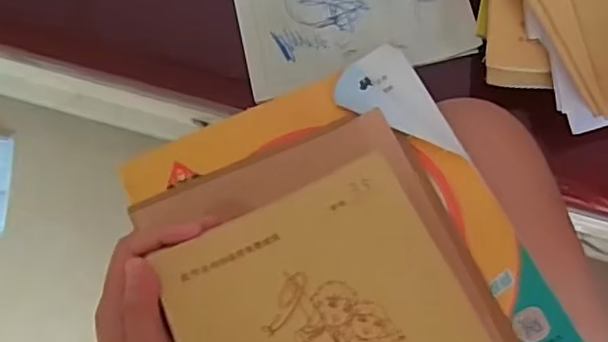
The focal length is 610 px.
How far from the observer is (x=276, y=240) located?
356mm

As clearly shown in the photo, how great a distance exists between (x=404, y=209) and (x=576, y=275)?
136 millimetres

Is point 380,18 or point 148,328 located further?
point 380,18

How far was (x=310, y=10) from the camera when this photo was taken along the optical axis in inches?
22.25

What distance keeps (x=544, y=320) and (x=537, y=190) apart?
0.326 ft

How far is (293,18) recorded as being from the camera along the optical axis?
566mm

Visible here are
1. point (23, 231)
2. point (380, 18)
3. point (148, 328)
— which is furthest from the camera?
point (23, 231)

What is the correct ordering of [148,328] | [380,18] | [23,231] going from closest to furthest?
[148,328]
[380,18]
[23,231]

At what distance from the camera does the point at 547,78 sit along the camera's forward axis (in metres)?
0.482

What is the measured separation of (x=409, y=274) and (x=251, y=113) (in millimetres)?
172

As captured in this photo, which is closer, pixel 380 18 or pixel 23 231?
pixel 380 18

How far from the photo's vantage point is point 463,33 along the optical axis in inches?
21.17

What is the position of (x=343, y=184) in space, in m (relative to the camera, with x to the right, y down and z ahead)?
(0.025, 0.007, 0.360)

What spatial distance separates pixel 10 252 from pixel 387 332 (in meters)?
0.889

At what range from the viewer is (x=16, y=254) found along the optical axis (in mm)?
1050

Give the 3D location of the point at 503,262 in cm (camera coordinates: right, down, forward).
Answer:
(12.1, 5.5, 35.4)

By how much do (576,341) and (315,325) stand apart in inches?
5.73

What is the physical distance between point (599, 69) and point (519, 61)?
0.065m

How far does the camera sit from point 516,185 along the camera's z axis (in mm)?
401

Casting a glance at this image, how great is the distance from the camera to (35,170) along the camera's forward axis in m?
1.065

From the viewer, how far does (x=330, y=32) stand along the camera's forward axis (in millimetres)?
560

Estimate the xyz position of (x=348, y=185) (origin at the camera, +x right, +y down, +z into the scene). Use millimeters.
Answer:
(28, 9, 359)
